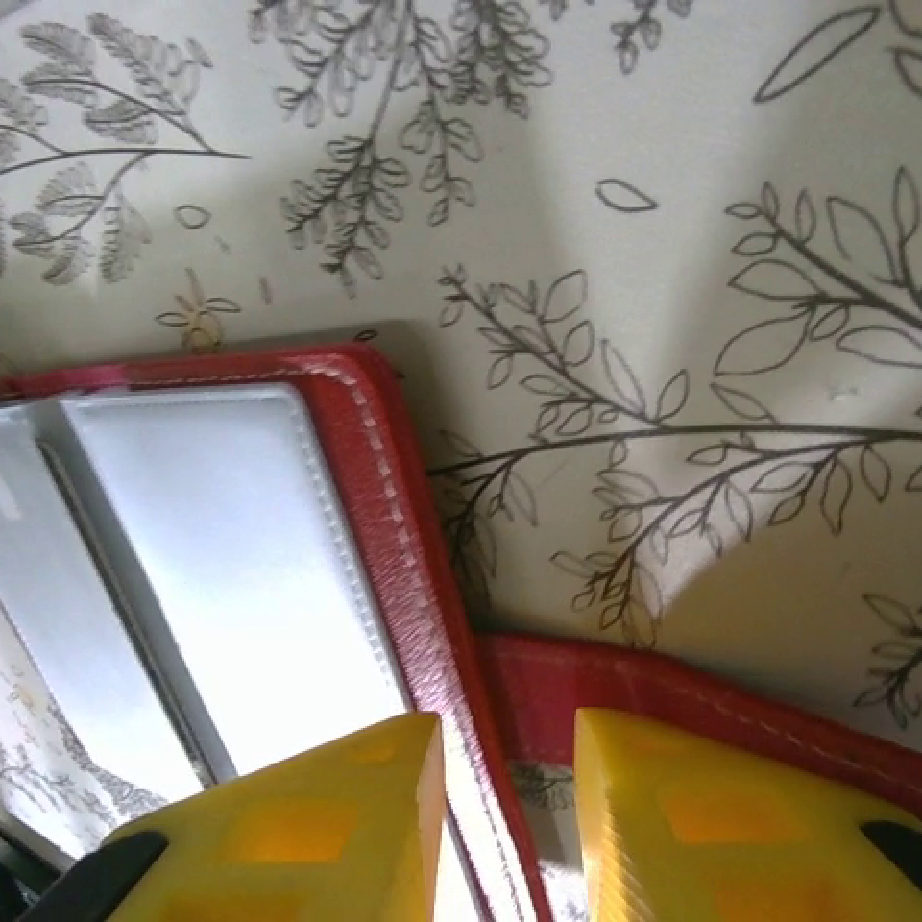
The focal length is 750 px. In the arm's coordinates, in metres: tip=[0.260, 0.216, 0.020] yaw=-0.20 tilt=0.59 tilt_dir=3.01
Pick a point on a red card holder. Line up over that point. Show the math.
Red card holder: at (344, 383)
Spot straight below the gripper: (532, 719)
Gap right in the picture ≈ -0.020 m
Gap up in the picture ≈ 0.044 m
Picture right, in the arm's axes = (cos(yaw), sin(yaw)) = (cos(-0.20), sin(-0.20)) = (0.980, -0.199)
Picture up, in the arm's axes = (-sin(yaw), cos(yaw)) = (0.199, 0.980)
Move = gap right × picture right + gap up × picture up = -0.020 × (0.980, -0.199) + 0.044 × (0.199, 0.980) = (-0.011, 0.047) m
Target = tip + move = (0.260, 0.216) + (-0.011, 0.047) = (0.249, 0.263) m
Distance to move = √((-0.011)² + 0.047²) = 0.048 m
Lined up already (within 0.02 m)? 0.048 ≥ 0.02, so no
